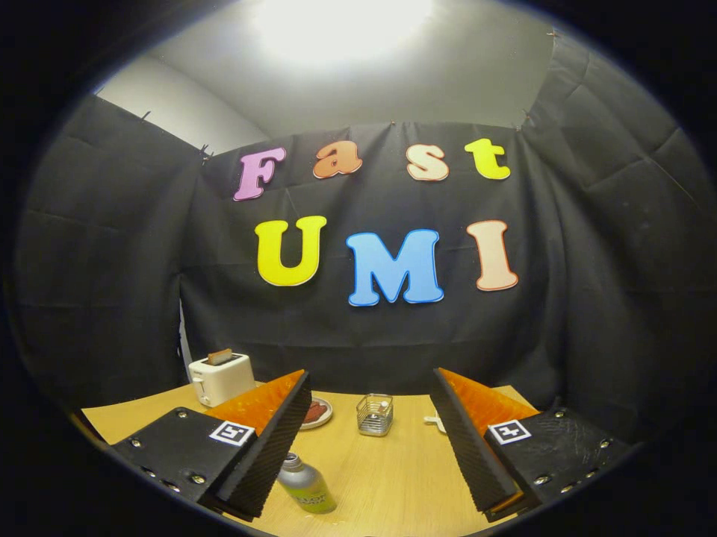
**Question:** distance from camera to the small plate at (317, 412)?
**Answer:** Roughly 50.8 centimeters.

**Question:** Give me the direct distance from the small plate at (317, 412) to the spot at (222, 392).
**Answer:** Roughly 28.0 centimeters.

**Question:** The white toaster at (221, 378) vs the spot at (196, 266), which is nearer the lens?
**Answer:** The white toaster at (221, 378).

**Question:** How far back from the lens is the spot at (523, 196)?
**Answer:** Roughly 80.1 centimeters.

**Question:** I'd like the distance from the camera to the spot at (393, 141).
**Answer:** Roughly 93.8 centimeters.

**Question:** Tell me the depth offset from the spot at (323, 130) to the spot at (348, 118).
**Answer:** Roughly 103.4 centimeters.

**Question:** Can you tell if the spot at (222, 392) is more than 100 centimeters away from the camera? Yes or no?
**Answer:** No.

